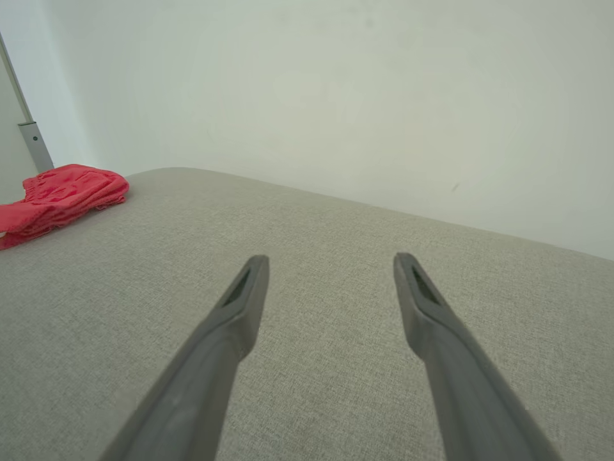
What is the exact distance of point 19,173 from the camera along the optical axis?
0.985 m

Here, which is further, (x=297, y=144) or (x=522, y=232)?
(x=297, y=144)

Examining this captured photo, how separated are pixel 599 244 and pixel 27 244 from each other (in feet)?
2.528

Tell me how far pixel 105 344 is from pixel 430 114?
517mm

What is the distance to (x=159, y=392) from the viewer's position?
0.064 m

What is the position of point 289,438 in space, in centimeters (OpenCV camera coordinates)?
(-1.0, 11.6, 16.8)

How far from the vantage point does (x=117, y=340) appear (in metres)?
0.241

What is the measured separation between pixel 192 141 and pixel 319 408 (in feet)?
2.523

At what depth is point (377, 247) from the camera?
32.5 centimetres

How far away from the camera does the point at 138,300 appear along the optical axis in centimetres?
27.5

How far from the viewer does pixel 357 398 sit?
0.181 m

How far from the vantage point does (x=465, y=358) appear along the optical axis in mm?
65

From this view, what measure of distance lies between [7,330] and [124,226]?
0.157 metres

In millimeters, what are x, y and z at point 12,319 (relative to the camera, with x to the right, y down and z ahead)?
(-247, 75, 276)

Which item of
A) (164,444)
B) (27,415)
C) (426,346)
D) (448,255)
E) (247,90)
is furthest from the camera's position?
(247,90)

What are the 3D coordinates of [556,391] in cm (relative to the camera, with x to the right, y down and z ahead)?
(15.6, 10.1, 17.1)

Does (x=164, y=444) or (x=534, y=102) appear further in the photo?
(x=534, y=102)

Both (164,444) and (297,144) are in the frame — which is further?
(297,144)

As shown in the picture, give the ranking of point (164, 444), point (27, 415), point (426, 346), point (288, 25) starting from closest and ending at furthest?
point (164, 444) → point (426, 346) → point (27, 415) → point (288, 25)

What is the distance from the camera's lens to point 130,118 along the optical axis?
0.911m

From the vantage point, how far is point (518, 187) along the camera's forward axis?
470 millimetres

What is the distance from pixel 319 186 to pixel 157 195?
309 millimetres

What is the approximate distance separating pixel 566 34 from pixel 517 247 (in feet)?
0.971
